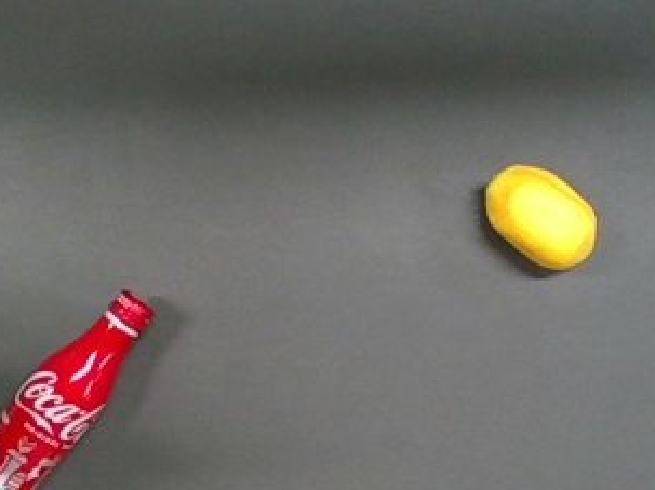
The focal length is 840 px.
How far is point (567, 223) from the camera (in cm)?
55.4
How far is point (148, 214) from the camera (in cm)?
60.2
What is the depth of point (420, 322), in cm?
59.9
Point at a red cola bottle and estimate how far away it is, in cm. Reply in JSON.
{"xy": [50, 413], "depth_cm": 55.8}
